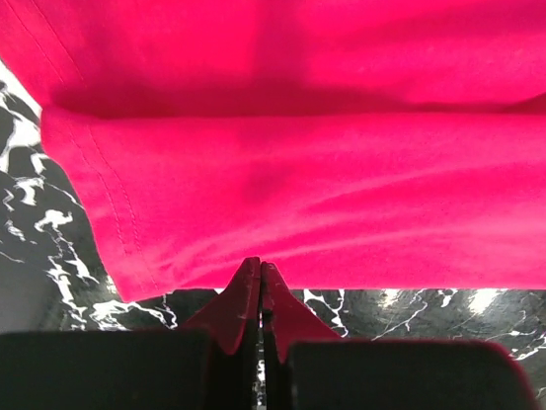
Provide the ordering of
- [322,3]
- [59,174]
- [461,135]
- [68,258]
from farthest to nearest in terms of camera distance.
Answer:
[68,258]
[59,174]
[461,135]
[322,3]

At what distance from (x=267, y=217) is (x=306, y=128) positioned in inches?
1.94

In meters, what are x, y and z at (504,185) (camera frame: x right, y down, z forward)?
(0.093, -0.008, 0.155)

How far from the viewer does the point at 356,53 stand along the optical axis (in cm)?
12.1

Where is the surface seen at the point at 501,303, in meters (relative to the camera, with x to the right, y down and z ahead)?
(0.139, 0.060, 0.232)

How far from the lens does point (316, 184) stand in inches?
5.91

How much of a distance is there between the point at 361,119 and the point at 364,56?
0.019 metres

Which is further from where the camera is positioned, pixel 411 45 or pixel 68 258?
pixel 68 258

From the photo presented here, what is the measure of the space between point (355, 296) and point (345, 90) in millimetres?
139

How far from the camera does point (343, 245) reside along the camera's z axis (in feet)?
0.605

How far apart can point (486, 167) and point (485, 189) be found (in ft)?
0.041

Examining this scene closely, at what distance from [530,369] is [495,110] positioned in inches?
10.15

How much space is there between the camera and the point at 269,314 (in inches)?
3.54

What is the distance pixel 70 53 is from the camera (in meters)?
0.122

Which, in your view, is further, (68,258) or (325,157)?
(68,258)

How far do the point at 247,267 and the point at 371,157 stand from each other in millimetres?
59

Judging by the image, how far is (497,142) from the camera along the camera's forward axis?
0.138m

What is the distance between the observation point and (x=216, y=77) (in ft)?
0.422

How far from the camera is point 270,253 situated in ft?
0.616

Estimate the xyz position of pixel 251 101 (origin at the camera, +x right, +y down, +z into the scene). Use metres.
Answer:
(-0.008, -0.035, 0.133)

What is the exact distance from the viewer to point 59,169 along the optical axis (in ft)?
0.544

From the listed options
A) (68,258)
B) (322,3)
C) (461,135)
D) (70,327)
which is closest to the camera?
(322,3)

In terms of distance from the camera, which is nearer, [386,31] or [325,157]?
[386,31]
